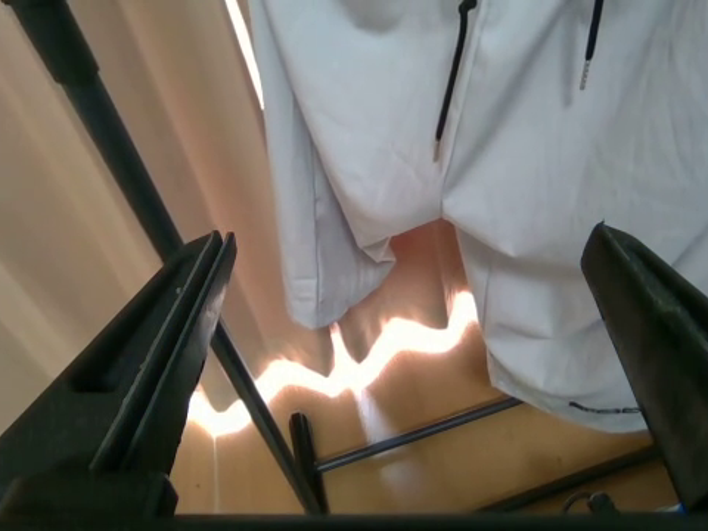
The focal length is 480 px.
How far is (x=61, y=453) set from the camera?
0.108 metres

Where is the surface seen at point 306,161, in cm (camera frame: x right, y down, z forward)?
(-4.6, -10.2, 47.3)

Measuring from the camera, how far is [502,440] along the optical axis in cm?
83.8

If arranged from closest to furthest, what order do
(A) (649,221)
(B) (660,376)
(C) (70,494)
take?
(C) (70,494), (B) (660,376), (A) (649,221)

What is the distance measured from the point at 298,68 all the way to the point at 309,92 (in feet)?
0.067

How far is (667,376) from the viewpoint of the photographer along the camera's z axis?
0.449ft

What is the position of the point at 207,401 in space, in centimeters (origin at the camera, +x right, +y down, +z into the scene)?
(-28.7, 26.8, 94.9)

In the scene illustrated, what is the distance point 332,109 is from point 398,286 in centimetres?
50.1

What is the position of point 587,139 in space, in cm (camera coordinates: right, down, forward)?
(17.7, -9.5, 35.3)

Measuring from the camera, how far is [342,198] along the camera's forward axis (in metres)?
0.473

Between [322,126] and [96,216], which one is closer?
[322,126]

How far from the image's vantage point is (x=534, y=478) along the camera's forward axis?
0.783 metres

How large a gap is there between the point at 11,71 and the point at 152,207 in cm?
31.9

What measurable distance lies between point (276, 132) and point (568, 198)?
263 millimetres

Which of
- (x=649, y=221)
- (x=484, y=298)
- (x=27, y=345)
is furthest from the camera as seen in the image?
(x=27, y=345)

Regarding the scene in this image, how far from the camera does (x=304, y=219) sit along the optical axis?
1.669 ft

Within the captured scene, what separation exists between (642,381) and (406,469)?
0.756 m

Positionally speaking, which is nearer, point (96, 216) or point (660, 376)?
point (660, 376)

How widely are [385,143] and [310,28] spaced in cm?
11.0

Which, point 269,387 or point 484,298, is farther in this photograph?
point 269,387

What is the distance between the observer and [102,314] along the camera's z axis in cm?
75.5

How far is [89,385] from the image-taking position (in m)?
0.129

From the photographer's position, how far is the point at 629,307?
0.523 feet
